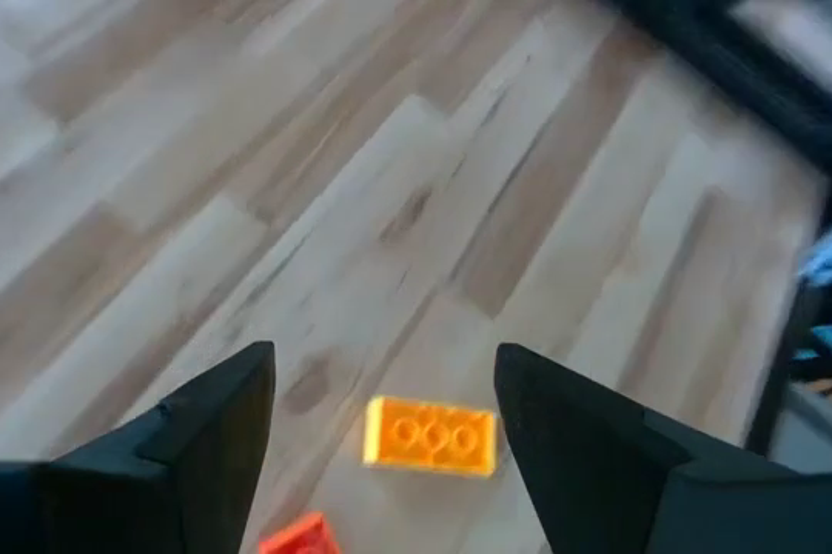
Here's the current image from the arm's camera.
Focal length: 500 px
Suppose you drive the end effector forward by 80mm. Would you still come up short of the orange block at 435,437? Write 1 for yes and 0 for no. 1
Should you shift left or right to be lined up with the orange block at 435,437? Right.
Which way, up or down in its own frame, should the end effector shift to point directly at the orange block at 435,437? Down.
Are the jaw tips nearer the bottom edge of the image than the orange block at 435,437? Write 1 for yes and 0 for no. 0.
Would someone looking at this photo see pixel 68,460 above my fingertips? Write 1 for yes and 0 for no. 0.
